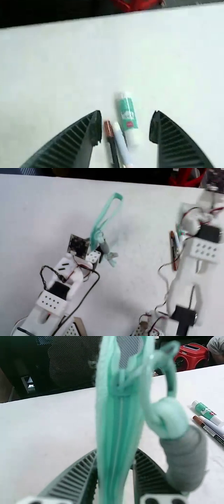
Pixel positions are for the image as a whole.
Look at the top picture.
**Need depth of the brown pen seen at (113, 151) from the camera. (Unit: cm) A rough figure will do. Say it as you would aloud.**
thirty-four centimetres

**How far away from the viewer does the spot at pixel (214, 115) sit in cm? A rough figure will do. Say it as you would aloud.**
thirty-seven centimetres

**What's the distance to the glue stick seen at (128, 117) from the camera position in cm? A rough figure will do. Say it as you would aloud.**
thirty-five centimetres

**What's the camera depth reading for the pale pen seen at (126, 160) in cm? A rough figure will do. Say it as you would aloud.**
thirty-three centimetres

